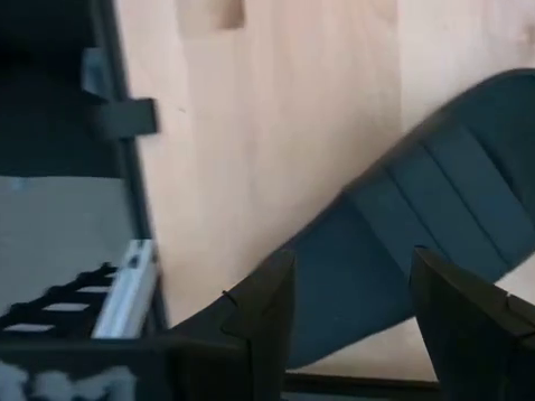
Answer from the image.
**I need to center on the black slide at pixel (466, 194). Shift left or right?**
right

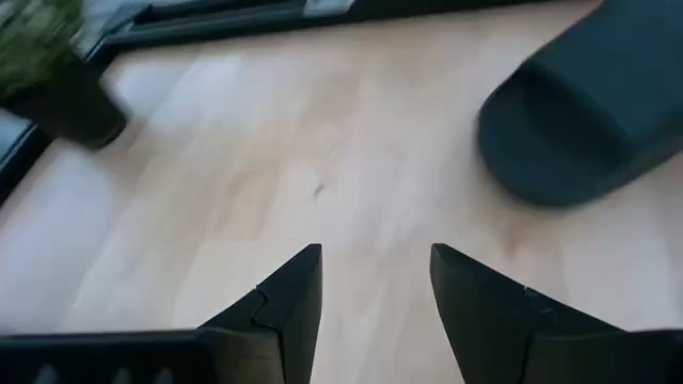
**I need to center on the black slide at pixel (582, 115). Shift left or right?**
right

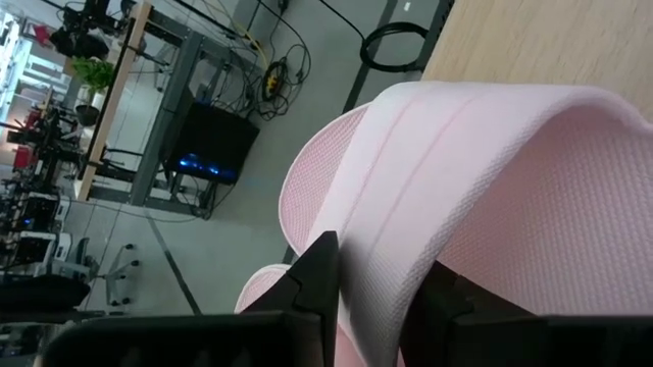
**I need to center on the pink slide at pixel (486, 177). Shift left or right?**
right

